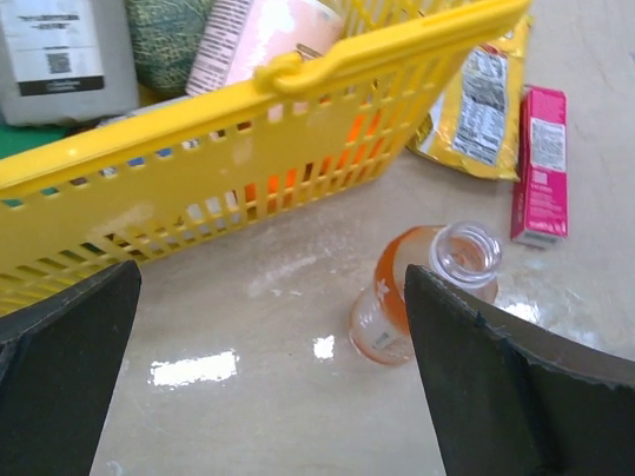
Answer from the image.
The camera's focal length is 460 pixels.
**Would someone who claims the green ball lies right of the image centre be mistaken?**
yes

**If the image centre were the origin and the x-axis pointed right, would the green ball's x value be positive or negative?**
negative

